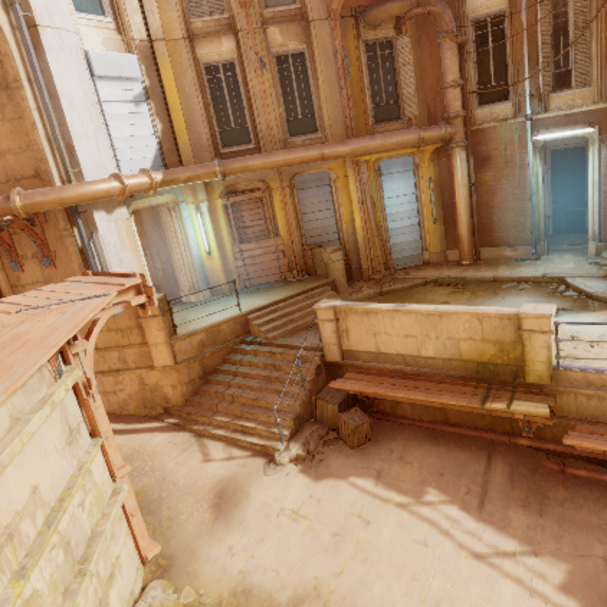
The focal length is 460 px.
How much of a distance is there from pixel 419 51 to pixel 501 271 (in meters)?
7.68

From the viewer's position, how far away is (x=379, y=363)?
35.9 ft

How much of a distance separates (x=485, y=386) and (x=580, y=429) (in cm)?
187

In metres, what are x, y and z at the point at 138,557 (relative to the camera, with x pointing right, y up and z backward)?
(-2.83, -4.41, -8.40)

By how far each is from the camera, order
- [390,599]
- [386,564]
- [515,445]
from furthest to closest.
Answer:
[515,445]
[386,564]
[390,599]

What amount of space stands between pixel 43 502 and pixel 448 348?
752cm

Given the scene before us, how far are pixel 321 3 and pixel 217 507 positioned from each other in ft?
46.6

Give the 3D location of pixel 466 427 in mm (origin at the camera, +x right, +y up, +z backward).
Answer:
(3639, -2742, -10038)

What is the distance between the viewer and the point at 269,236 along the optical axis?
15.9 metres

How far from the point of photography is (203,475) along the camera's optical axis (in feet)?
34.4

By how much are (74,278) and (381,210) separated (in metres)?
10.2

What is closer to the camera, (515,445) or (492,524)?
(492,524)

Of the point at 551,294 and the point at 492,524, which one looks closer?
the point at 492,524

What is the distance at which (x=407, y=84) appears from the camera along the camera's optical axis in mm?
14809

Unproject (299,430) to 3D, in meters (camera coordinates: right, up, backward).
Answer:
(-0.04, -2.94, -10.84)

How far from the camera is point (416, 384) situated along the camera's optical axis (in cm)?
1014

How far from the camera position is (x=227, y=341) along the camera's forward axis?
43.6 feet

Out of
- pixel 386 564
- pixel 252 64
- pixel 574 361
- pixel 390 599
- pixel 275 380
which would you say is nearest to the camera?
pixel 390 599

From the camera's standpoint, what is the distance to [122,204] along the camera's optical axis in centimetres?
1292

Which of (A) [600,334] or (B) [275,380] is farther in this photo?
(B) [275,380]

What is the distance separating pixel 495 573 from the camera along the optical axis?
25.3 ft

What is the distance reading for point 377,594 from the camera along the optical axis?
765 centimetres

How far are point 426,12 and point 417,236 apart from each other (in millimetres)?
7041
